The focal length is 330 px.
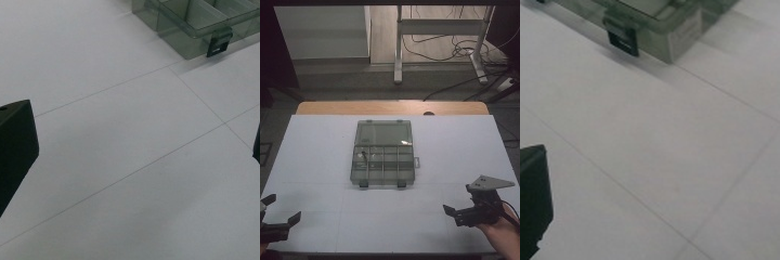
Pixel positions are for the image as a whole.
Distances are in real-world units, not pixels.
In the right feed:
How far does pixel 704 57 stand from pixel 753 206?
116mm

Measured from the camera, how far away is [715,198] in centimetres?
18.4

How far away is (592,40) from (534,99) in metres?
0.067

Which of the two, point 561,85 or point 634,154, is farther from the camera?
point 561,85

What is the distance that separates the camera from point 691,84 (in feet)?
0.756

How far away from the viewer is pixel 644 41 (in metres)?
0.237

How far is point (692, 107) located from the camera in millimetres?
221

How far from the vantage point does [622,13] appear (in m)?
0.224

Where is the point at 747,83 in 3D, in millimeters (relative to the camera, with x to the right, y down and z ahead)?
(67, -32, 223)

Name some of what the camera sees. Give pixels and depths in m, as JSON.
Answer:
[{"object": "white table", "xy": [738, 148], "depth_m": 0.198}]

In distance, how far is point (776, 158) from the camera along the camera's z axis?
0.623ft

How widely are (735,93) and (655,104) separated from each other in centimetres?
5.4

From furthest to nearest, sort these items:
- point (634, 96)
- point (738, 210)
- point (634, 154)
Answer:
point (634, 96) > point (634, 154) > point (738, 210)

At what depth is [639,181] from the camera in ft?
0.649

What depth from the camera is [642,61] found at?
249 mm

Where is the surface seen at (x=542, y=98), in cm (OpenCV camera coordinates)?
(-7.7, -2.3, 24.8)

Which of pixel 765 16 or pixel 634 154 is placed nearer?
pixel 634 154
